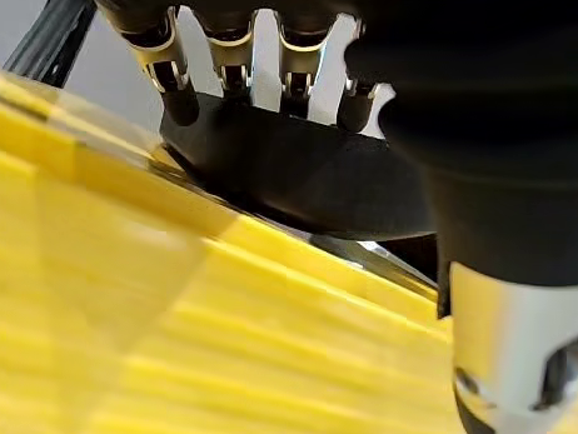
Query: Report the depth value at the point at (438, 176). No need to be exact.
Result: Approximately 6 cm.
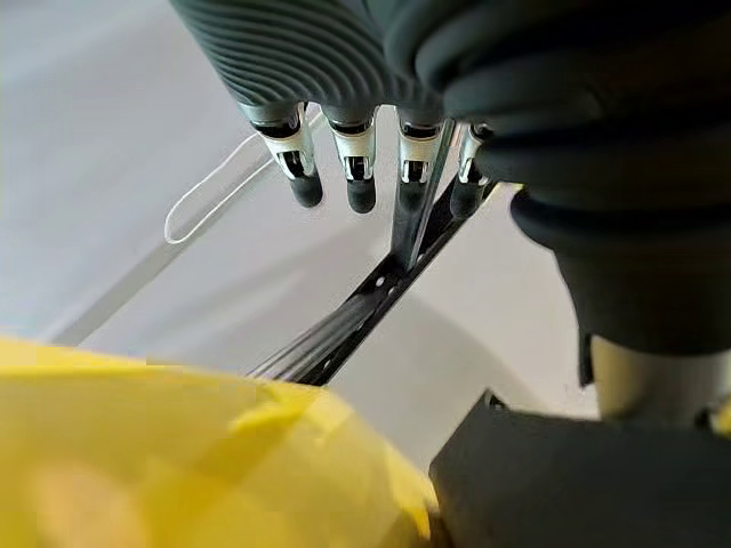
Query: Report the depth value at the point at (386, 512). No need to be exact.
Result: Approximately 12 cm.
